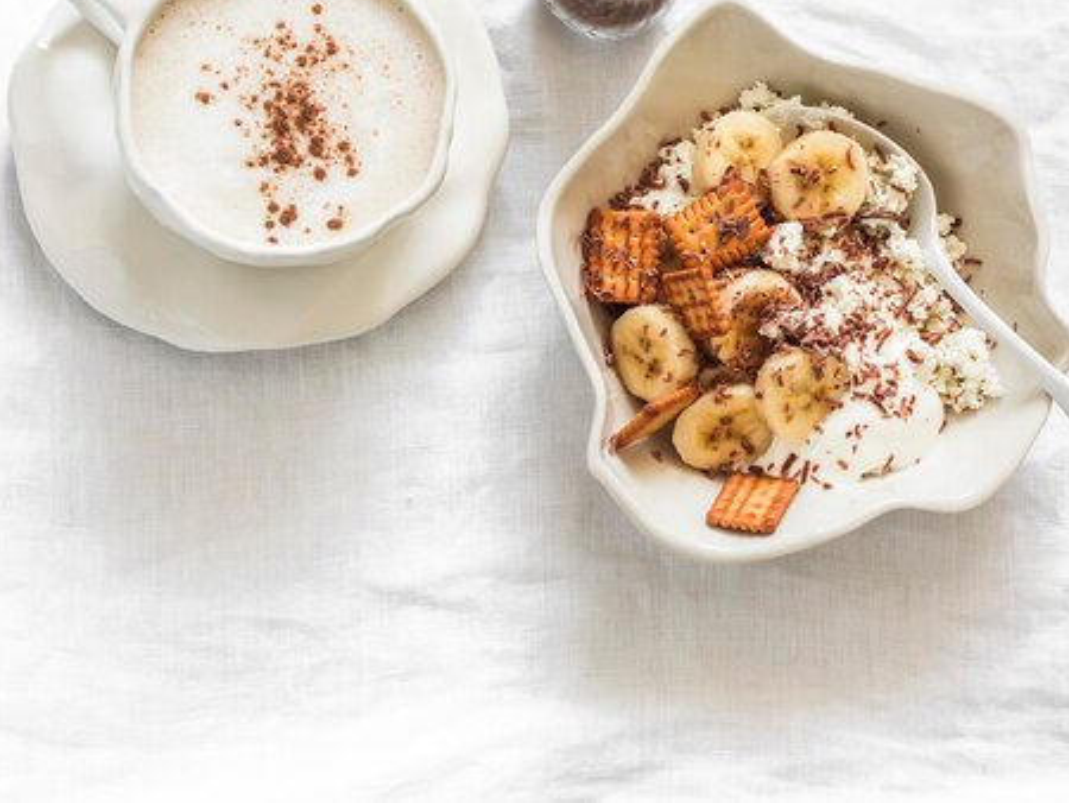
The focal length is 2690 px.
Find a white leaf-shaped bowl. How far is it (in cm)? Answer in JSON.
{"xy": [965, 188], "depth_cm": 85.2}
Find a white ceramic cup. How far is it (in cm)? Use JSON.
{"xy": [129, 17], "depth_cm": 78.6}
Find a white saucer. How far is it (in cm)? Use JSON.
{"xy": [162, 257], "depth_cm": 82.5}
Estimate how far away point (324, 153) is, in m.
0.795
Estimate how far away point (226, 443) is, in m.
0.863
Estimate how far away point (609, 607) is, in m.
0.870
